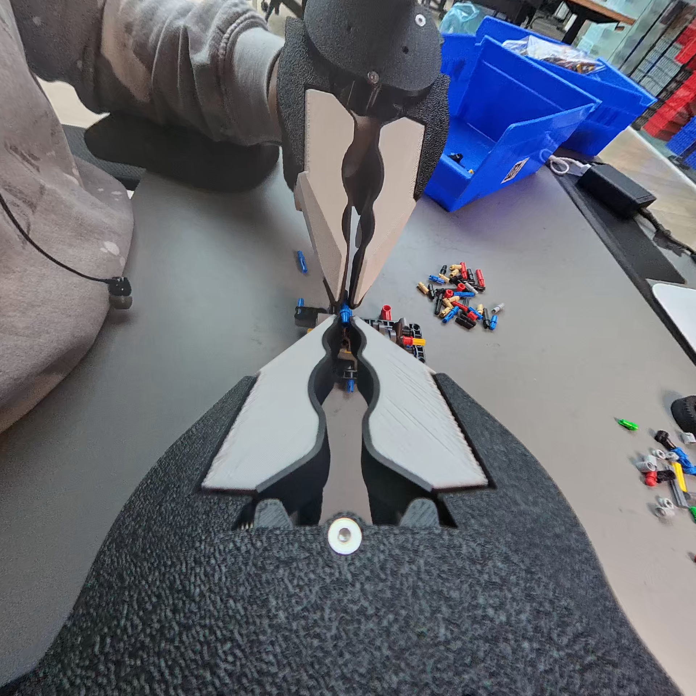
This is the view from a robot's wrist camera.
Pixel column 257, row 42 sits 8 inches from the camera.
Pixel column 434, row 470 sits 3 inches from the camera.
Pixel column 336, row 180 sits 6 inches from the camera.
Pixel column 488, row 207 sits 16 inches from the camera.
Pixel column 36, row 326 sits 6 inches from the camera.
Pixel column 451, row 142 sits 19 inches from the camera.
